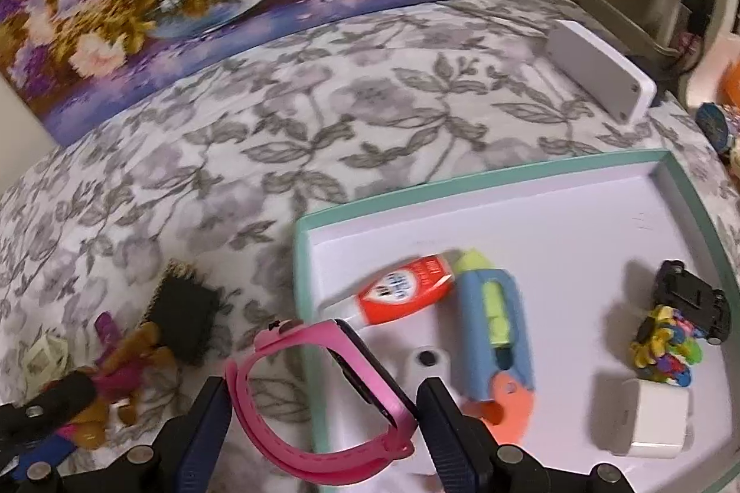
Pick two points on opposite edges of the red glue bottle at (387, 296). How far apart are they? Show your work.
Physical size ≈ 2.5 cm
Opposite edges: (378, 278), (398, 318)
Size in pixels = √((398 − 378)² + (318 − 278)²) = 45 px
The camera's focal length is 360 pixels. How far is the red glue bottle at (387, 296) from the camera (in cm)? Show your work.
Depth = focal length × physical size ÷ size in pixels = 360 × 2.5 ÷ 45 = 20.0 cm
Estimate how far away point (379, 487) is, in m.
0.176
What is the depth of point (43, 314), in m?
0.305
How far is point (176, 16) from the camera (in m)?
0.312
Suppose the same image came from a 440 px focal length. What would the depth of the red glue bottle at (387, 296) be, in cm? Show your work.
Depth = focal length × physical size ÷ size in pixels = 440 × 2.5 ÷ 45 = 24.4 cm
